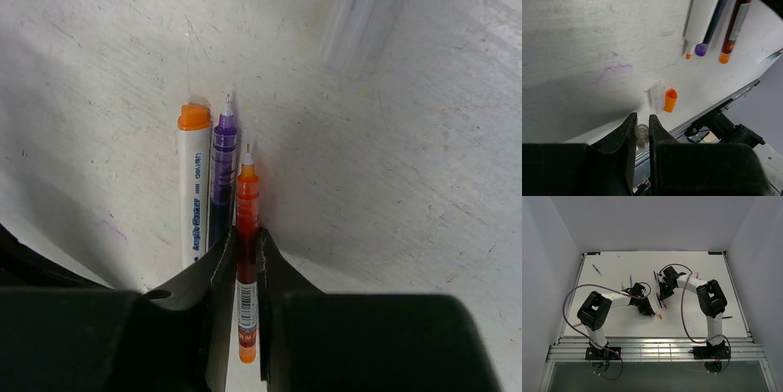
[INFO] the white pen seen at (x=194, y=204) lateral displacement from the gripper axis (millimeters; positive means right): -24
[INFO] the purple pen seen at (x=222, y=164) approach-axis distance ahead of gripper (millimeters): 11
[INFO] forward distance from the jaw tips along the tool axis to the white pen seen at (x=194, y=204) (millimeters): 8
